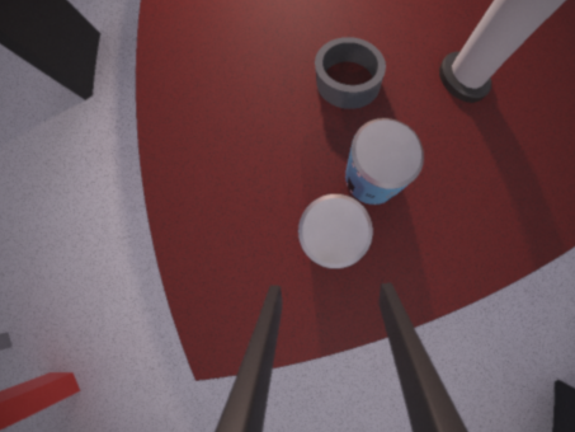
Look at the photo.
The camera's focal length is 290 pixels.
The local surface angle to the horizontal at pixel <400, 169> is 0 deg.
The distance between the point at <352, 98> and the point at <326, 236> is 20.9 cm.
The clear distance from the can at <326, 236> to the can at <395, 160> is 2.4 cm.
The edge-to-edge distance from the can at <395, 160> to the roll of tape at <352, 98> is 6.8 cm.
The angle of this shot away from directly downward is 10 deg.
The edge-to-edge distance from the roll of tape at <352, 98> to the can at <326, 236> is 14.8 cm.
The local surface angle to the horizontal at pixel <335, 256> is 0 deg.
